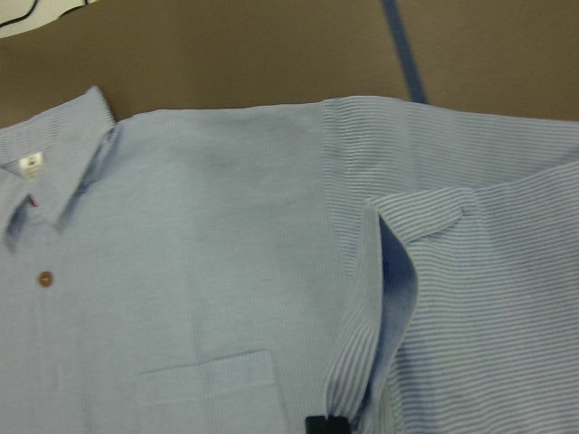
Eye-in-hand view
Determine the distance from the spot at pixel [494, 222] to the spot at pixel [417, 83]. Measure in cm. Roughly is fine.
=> 11 centimeters
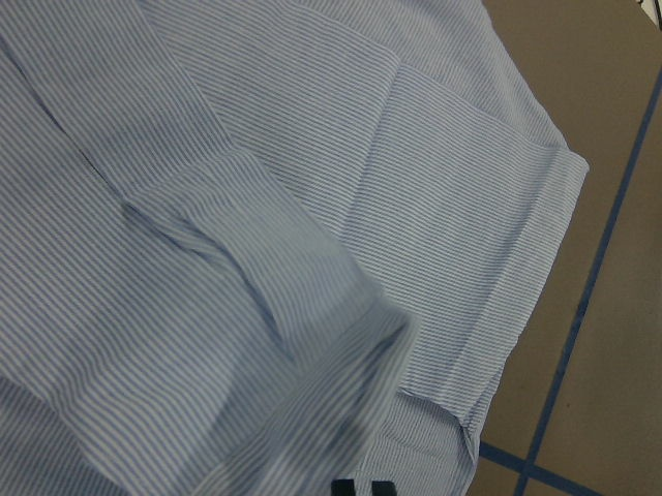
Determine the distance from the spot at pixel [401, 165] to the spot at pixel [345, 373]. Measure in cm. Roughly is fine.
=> 14 centimeters
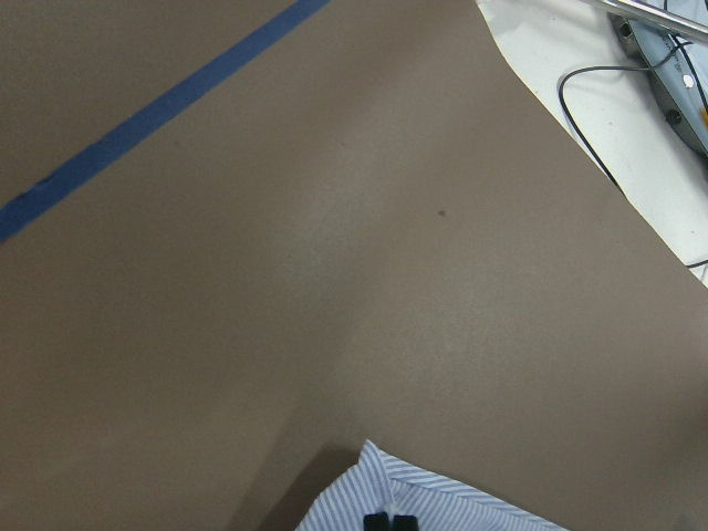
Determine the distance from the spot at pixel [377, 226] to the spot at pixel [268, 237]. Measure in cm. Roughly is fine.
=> 5 centimeters
